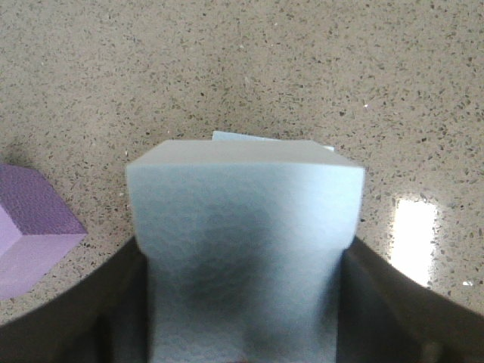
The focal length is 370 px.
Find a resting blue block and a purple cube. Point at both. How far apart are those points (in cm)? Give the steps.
Resting blue block: pixel (246, 223), depth ≈ 9.2 cm
Purple cube: pixel (39, 227), depth ≈ 21.0 cm
Difference across the image ≈ 11.6 cm
Depth difference = 21.0 − 9.2 = 11.8 cm
Distance = √(difference across the image² + depth difference²) = √(11.6² + 11.8²) = 16.5 cm
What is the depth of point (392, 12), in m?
0.242
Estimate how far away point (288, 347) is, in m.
0.100
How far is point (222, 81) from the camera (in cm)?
25.3
